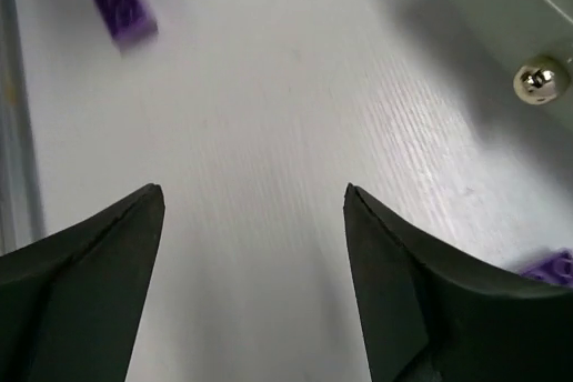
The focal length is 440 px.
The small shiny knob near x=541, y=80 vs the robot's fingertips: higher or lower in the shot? Higher
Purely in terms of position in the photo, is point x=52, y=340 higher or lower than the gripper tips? Lower
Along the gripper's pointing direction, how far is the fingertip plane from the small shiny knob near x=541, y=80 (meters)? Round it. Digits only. 0.07
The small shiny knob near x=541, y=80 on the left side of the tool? No
